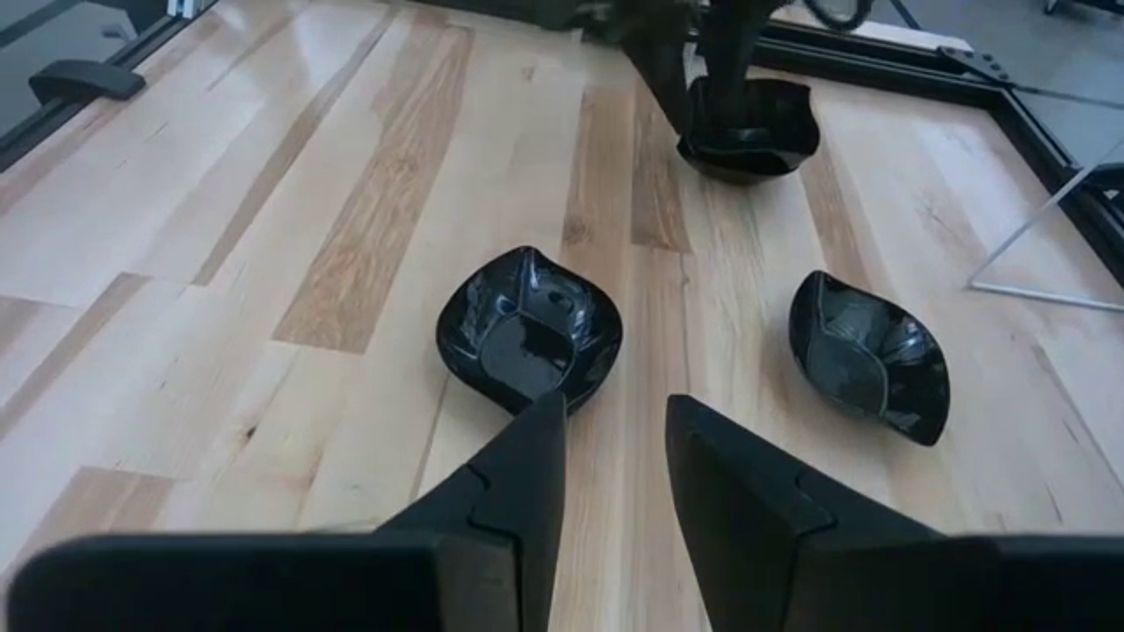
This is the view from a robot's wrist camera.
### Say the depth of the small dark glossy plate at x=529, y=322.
29.0 cm

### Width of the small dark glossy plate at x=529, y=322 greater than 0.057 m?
Yes

